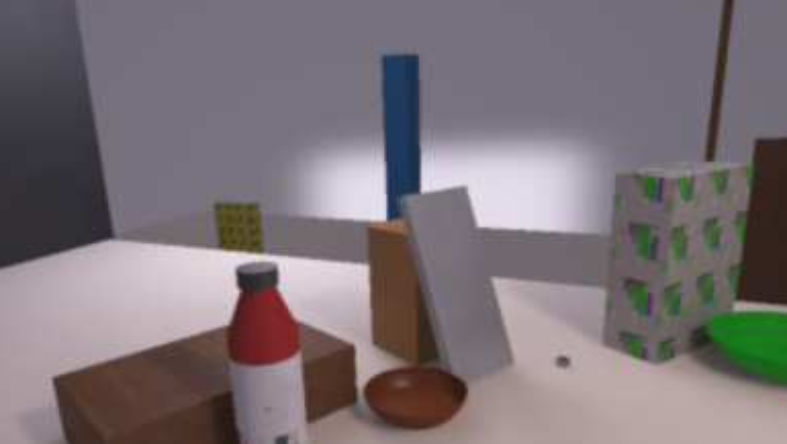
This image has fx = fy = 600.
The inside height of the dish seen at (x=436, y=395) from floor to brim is 16 mm.
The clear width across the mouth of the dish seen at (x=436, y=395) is 89 mm.
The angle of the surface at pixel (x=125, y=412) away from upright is 90°.
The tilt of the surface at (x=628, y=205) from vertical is 0°.
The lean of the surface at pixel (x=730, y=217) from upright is 0°.
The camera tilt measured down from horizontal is 11°.
